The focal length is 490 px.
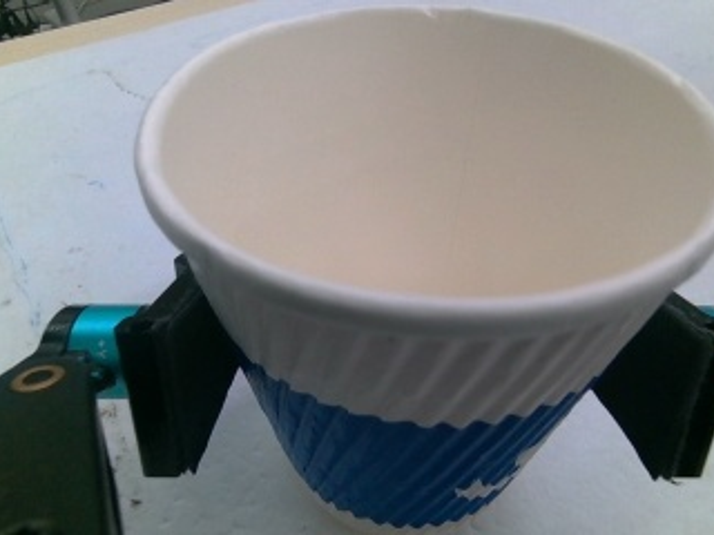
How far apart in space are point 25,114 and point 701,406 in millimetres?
268

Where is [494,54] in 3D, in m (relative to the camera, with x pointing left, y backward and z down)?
(-0.025, -0.087, -0.039)

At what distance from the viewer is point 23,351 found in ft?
0.480

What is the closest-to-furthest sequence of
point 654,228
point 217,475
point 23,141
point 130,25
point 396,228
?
point 654,228 < point 396,228 < point 217,475 < point 23,141 < point 130,25

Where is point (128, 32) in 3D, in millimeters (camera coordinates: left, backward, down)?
(129, -273, -133)

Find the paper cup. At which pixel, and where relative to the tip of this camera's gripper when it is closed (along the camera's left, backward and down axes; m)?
(436,335), offset (0.003, 0.066, -0.001)

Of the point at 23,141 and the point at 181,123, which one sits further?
the point at 23,141

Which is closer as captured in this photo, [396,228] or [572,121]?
[572,121]

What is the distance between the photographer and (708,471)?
12.8 centimetres

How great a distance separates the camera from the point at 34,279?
0.163 m

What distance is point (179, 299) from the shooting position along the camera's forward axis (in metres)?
0.076

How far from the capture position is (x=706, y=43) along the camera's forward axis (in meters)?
0.283

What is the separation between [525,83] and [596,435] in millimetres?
100

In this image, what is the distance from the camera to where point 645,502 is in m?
0.123

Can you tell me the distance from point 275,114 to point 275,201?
0.015 meters

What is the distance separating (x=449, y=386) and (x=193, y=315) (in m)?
0.043

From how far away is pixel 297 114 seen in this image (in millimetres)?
88

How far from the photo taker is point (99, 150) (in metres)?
0.207
